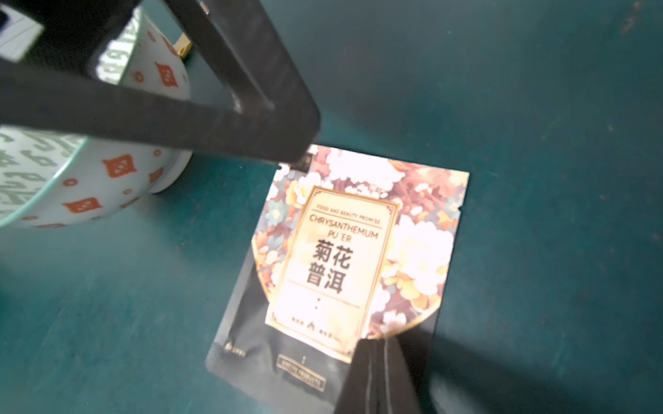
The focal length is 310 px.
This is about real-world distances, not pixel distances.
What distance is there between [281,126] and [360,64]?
0.256ft

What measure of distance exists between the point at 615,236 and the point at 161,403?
0.17 m

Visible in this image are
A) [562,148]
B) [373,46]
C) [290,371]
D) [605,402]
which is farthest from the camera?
[373,46]

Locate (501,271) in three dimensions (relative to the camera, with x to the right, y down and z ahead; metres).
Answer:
(0.052, 0.018, 0.093)

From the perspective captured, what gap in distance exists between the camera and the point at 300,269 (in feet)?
0.43

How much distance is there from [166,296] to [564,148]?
0.18 m

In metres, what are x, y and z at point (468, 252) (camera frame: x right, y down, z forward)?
(0.045, 0.014, 0.099)

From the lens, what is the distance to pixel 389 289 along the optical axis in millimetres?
109

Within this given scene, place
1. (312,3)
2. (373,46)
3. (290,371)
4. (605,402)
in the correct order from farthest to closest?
(312,3) → (373,46) → (290,371) → (605,402)

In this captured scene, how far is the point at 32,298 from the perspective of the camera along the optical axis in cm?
22.8

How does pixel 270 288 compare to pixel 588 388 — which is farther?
pixel 270 288

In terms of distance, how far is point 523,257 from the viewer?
3.56 inches

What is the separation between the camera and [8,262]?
26.4cm

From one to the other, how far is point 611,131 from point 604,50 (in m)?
0.03

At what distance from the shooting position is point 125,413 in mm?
152

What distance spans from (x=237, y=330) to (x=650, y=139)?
0.16 meters

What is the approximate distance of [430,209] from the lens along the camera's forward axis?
11.0 cm

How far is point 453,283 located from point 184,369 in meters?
0.12

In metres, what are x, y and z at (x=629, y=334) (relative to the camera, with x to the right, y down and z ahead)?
(0.075, 0.030, 0.073)

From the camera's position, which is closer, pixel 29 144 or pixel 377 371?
pixel 377 371

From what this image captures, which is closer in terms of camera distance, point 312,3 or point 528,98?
point 528,98

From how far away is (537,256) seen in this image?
88 millimetres

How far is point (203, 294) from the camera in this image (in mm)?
152
